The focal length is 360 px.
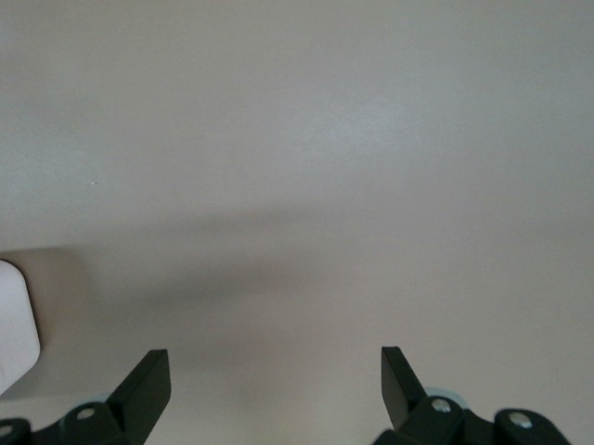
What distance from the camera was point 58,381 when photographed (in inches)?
24.00

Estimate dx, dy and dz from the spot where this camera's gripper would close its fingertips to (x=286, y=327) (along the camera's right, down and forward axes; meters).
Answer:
(-0.011, 0.111, 0.426)

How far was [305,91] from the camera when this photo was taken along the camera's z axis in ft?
1.731

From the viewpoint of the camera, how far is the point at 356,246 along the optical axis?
56.6cm

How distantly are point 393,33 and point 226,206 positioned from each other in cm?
35.3

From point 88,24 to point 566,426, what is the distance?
1001 mm

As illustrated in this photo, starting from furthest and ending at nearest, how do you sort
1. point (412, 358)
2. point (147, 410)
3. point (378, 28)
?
point (412, 358) > point (378, 28) > point (147, 410)

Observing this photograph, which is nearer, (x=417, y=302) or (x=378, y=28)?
(x=378, y=28)

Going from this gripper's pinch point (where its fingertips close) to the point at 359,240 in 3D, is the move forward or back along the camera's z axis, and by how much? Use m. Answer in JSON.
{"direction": "forward", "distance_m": 0.400}

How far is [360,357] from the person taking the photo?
23.51 inches

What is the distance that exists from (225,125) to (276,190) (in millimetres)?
123

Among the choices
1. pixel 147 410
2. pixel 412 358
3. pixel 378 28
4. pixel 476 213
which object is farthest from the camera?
pixel 412 358

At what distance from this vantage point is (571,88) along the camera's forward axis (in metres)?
0.522

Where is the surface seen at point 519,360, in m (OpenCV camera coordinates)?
(0.367, 0.228, 0.594)

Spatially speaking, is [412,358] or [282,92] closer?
[282,92]

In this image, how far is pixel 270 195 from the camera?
0.554 m

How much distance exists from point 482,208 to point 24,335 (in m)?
0.735

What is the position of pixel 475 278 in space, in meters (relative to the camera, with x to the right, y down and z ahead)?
(0.282, 0.088, 0.572)

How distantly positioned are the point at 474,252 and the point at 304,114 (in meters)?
0.342

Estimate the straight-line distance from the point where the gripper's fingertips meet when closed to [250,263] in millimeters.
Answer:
414

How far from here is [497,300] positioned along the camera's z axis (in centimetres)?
57.8

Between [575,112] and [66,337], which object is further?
[66,337]

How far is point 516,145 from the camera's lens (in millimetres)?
537

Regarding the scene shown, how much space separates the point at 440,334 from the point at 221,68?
54.1 cm

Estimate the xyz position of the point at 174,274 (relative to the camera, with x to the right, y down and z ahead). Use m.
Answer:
(-0.200, 0.082, 0.577)

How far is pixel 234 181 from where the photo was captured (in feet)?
1.807

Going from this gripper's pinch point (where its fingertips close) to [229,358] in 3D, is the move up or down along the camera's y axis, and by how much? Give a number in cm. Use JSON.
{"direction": "down", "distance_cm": 16.6}
